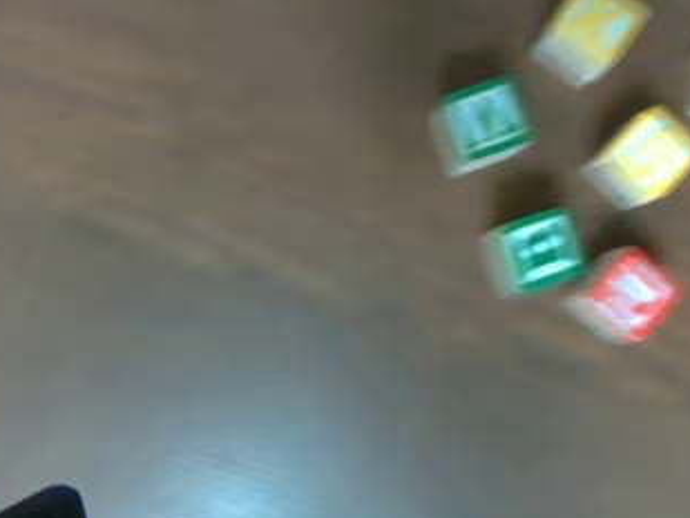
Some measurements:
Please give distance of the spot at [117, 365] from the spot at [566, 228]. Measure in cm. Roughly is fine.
As the crow flies, the spot at [117, 365] to the spot at [566, 228] is 20 cm.
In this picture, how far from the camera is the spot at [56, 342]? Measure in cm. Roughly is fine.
The spot at [56, 342] has a depth from the camera of 34 cm.
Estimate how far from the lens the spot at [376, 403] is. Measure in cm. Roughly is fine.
In camera coordinates, the spot at [376, 403] has a depth of 33 cm.
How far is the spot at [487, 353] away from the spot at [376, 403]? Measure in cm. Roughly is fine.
The segment joining the spot at [487, 353] and the spot at [376, 403] has a length of 6 cm.
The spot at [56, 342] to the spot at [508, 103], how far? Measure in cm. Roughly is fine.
A string stretched from the spot at [56, 342] to the spot at [508, 103] would measure 22 cm.
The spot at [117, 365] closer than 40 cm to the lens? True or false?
true
